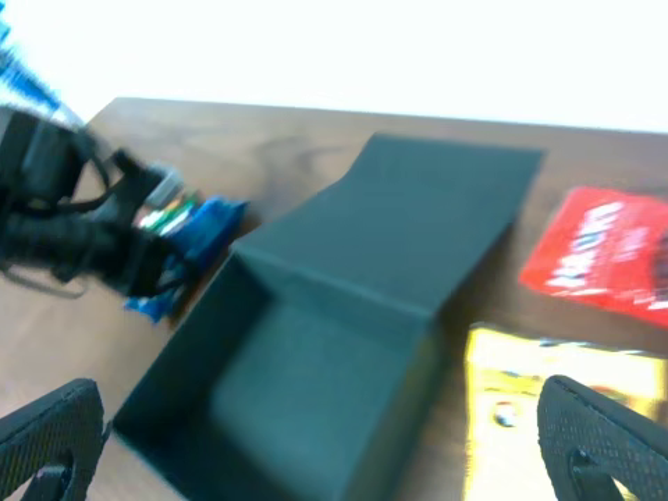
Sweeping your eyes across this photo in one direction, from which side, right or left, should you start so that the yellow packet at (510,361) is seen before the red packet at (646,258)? left
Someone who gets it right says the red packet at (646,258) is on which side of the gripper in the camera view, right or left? right
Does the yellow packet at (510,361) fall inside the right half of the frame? yes
